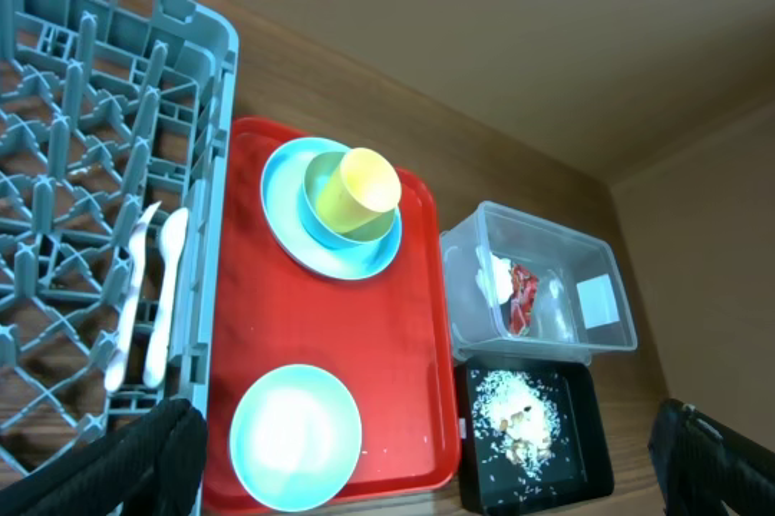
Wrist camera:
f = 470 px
<question>Quick one, camera's view: which side of the yellow cup is farther from the gripper, left or right?</question>
<answer>Left.</answer>
<question>With the camera's rightward direction counted as positive, is the sideways correction the gripper needs to line up with the yellow cup positive or negative?</question>
<answer>Negative.</answer>
